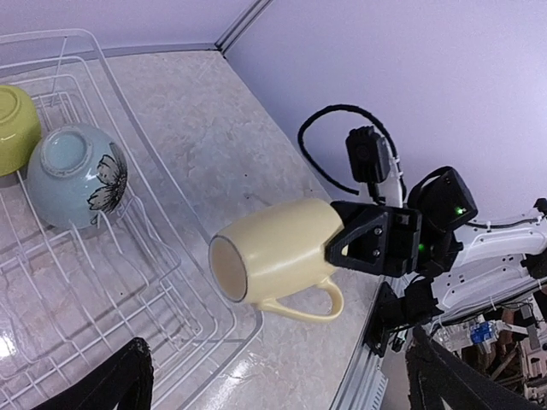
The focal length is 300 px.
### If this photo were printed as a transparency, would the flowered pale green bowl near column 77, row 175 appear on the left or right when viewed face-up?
left

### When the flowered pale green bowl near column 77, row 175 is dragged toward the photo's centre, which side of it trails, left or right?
left

